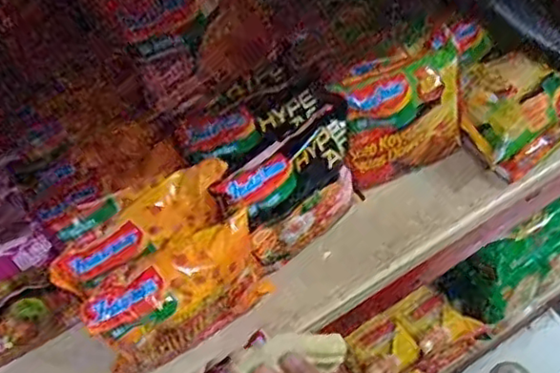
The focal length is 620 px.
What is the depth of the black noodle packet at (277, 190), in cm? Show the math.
Opposite edges: (221, 202), (345, 116)
Physical size ≈ 12.2 cm
Apparent size = √((345 - 221)² + (202 - 116)²) = 151 px
Depth = focal length × physical size / apparent size = 620 × 12.2 / 151 = 50.1 cm
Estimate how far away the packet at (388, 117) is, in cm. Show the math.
Opposite edges: (398, 51), (421, 167)
Physical size ≈ 10.4 cm
Apparent size = √((421 - 398)² + (167 - 51)²) = 118 px
Depth = focal length × physical size / apparent size = 620 × 10.4 / 118 = 54.6 cm
